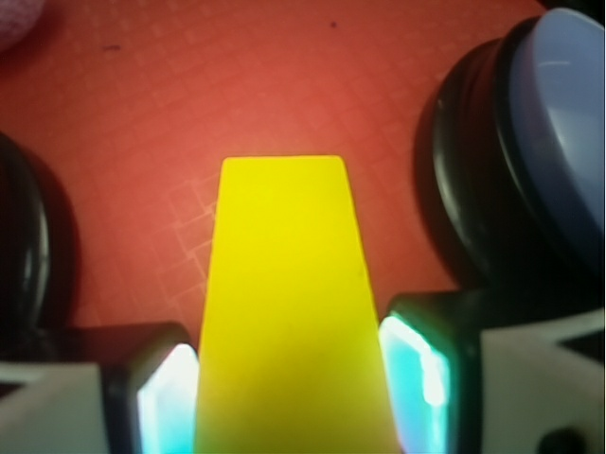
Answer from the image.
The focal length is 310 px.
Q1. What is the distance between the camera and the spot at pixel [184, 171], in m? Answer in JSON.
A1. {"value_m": 0.079}

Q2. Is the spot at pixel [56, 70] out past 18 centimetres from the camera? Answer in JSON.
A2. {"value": false}

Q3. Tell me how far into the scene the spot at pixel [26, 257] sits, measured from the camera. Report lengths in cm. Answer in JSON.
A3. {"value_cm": 6.2}

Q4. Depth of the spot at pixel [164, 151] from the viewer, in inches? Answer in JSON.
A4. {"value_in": 3.2}

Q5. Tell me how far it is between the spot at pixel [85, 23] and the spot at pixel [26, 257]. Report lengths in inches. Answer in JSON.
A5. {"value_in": 3.1}

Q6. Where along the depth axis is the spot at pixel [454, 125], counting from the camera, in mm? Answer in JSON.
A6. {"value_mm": 68}

